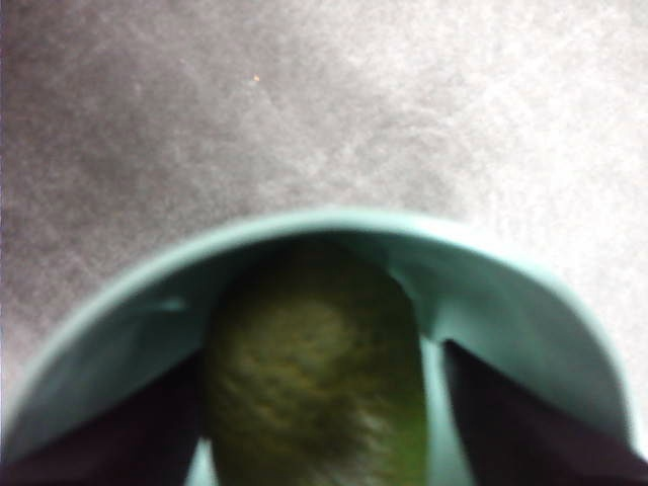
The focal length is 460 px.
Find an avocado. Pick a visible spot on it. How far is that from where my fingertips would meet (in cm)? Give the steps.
Where the fingertips would meet: at (335, 353), depth ≈ 12.3 cm
Avocado: at (314, 376), depth ≈ 8.4 cm
Ahead = object depth - fingertip depth = 8.4 - 12.3 = -3.9 cm
Right of the fingertips ≈ -0.4 cm
Down from the fingertips ≈ -0.5 cm
Straight-line distance = √(ahead² + right² + down²) = √((-3.9)² + (-0.4)² + (-0.5)²) = 4.0 cm
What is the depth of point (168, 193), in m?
0.122
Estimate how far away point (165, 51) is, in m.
0.115
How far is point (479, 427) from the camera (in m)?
0.098
